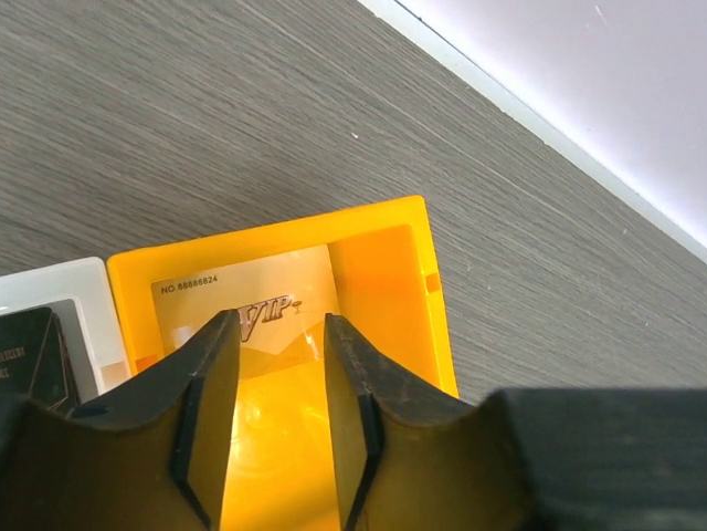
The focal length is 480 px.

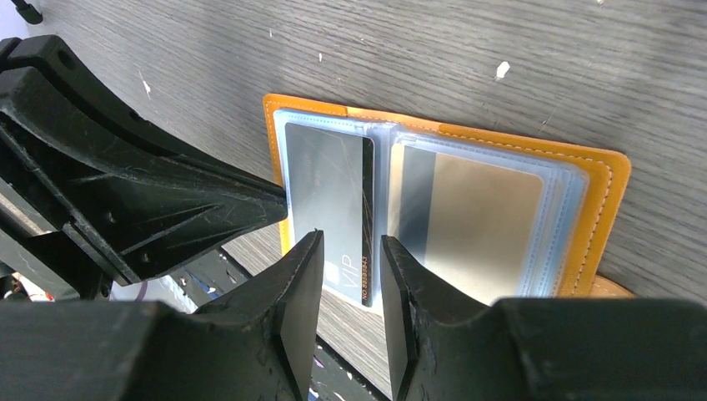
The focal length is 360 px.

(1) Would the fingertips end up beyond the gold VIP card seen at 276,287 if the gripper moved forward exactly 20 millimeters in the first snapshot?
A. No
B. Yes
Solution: A
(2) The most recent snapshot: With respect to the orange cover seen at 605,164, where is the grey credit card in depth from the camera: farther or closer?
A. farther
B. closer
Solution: A
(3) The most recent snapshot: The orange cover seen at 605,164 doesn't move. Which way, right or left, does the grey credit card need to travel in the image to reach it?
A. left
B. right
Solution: B
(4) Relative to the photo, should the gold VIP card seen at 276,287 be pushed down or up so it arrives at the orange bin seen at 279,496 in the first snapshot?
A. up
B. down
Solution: B
